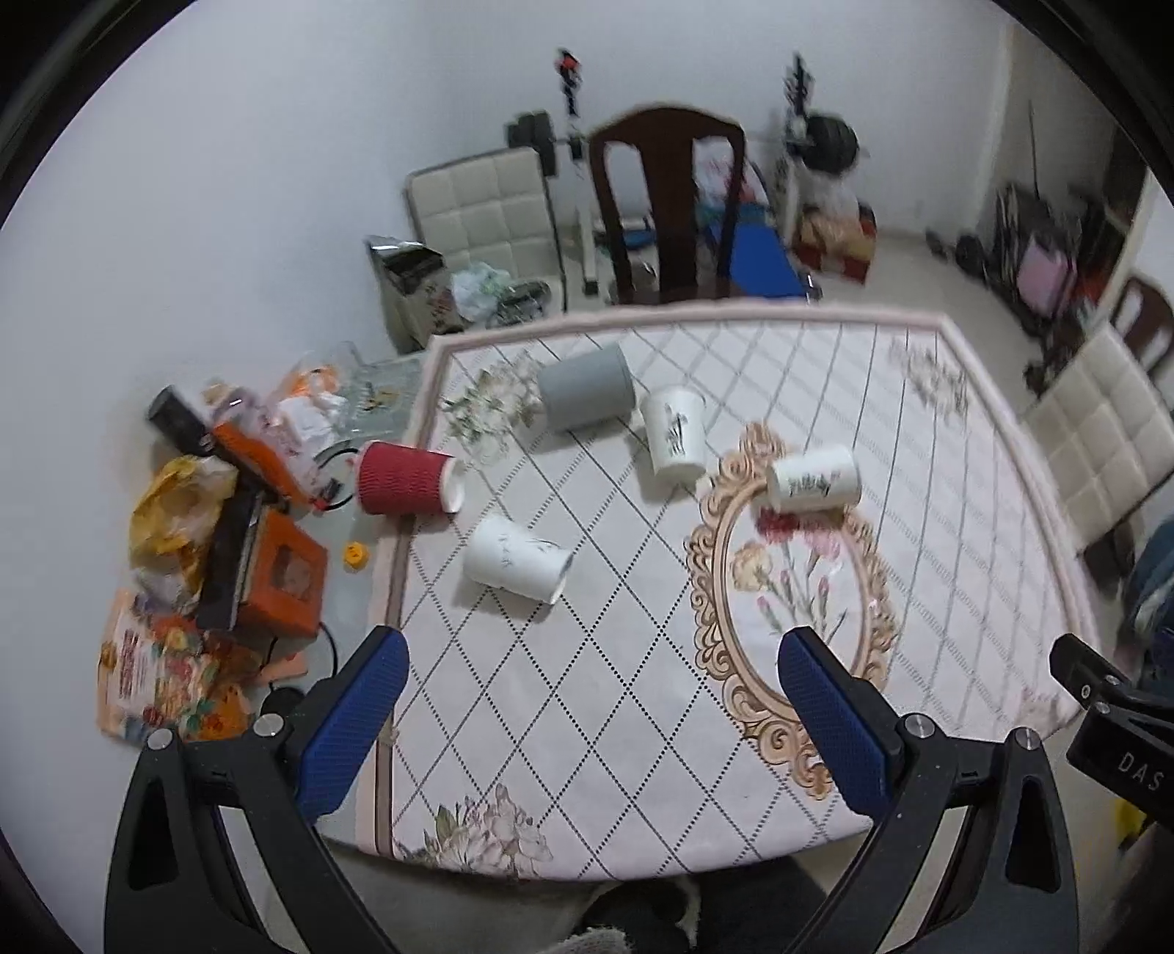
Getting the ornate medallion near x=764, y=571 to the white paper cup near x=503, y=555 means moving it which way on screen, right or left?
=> left
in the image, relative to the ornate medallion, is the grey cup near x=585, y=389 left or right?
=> left
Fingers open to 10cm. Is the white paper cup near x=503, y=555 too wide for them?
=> no
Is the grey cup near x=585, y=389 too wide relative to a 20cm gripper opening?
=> no
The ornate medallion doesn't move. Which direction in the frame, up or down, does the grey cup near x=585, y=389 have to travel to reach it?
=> down
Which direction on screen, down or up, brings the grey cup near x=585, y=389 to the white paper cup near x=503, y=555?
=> down
